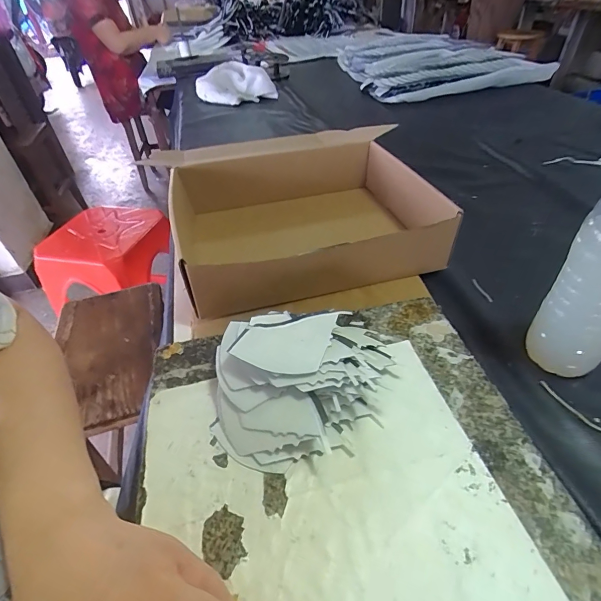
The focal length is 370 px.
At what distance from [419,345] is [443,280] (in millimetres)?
149

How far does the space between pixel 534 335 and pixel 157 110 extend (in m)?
1.549

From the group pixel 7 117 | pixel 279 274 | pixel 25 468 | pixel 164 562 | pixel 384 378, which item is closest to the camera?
pixel 164 562

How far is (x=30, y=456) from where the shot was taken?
241mm

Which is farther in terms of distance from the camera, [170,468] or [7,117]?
[7,117]

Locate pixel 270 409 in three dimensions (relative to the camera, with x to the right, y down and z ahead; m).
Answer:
(-0.024, 0.086, 0.290)

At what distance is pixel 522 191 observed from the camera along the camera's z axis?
64.7cm

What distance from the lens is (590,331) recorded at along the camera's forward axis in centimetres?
32.4

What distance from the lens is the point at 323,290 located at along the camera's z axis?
1.460 ft

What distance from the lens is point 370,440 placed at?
297 mm

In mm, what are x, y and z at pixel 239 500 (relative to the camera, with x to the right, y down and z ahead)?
(-44, 145, 270)

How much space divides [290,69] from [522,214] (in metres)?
1.140

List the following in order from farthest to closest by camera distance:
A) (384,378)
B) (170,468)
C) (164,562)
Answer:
(384,378) → (170,468) → (164,562)

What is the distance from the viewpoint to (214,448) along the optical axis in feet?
0.981

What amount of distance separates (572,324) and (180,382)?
362 millimetres

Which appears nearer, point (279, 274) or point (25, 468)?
point (25, 468)

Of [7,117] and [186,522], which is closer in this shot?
[186,522]

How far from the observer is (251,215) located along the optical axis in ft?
2.081

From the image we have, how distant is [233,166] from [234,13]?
5.699 feet

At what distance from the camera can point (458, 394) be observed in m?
0.323

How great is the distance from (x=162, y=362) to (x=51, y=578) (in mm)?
196

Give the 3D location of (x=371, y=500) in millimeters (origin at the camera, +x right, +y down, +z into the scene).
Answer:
(50, 143, 265)

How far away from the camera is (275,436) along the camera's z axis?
11.09 inches
